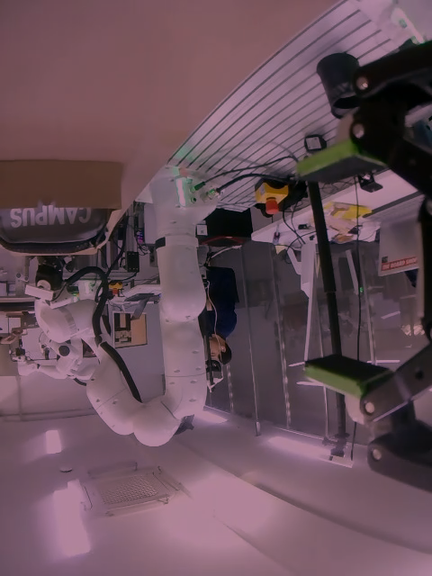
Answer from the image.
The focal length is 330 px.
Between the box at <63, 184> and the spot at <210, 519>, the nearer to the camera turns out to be the box at <63, 184>.
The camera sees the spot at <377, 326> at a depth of 2.73 m.
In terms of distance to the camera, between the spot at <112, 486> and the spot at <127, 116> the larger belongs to the spot at <112, 486>.
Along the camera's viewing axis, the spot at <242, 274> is 4.39 m out.
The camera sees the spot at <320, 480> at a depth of 2.39 m.
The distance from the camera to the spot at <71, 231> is 0.54 m.
